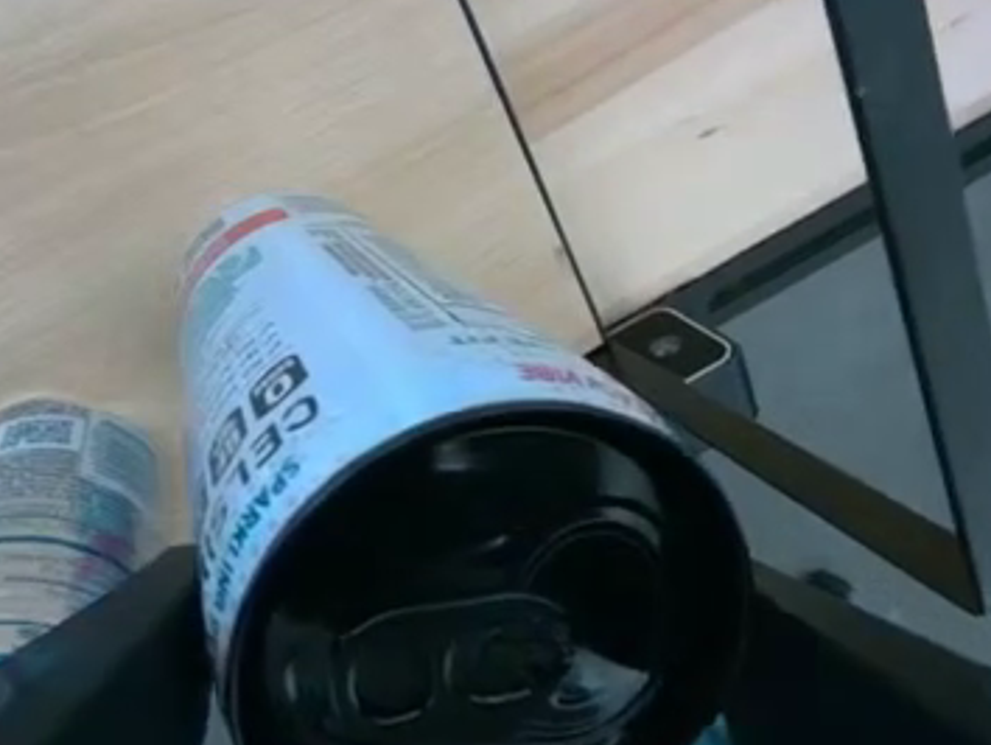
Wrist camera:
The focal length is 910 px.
<question>Rotate the picture so its left edge becomes the top. Is the white canned beverage @ [314, 399] now above or below the grey can @ [9, 550]?</question>
<answer>below</answer>
<question>If the grey can @ [9, 550] were exchanged with the white canned beverage @ [314, 399], would the grey can @ [9, 550] have to travel rightward in the camera's view?</question>
<answer>yes</answer>
<question>If the two objects were actually the same size, which would look smaller in the image, the grey can @ [9, 550] or the white canned beverage @ [314, 399]?</question>
<answer>the grey can</answer>
